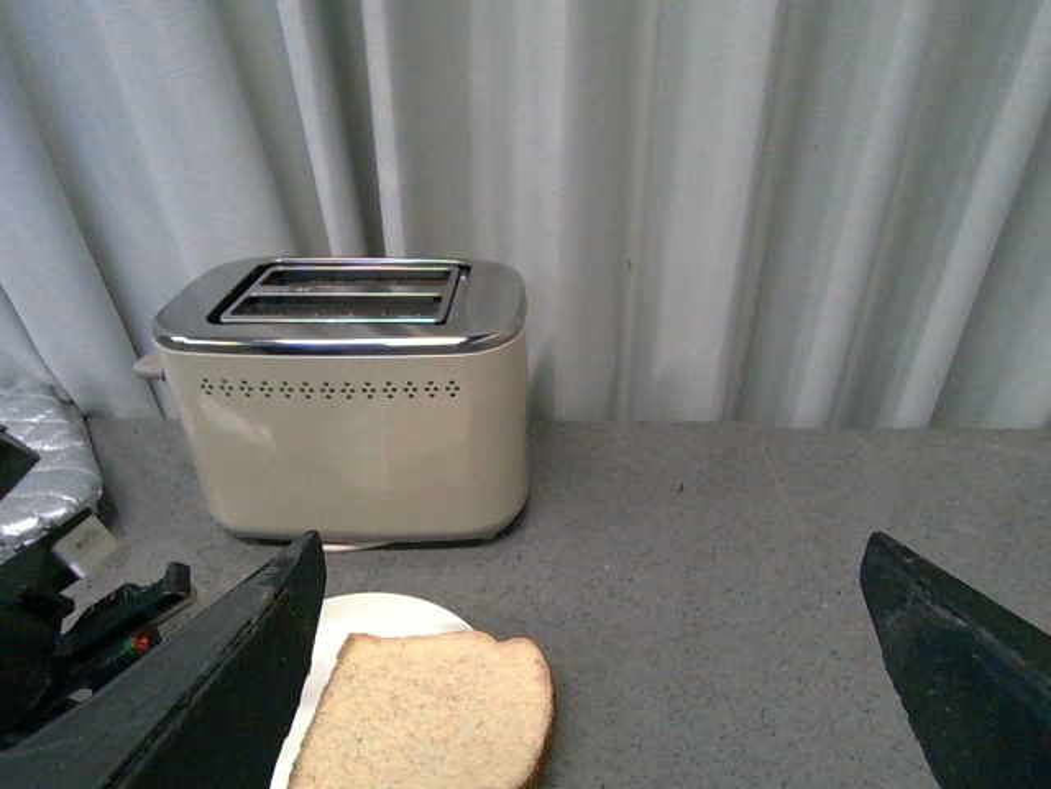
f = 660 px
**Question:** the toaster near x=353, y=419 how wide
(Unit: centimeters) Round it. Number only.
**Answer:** 24

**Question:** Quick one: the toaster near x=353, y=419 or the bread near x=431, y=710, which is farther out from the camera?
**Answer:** toaster

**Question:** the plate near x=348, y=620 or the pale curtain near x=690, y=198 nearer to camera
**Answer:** plate

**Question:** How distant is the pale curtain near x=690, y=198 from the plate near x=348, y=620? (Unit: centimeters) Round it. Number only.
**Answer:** 44

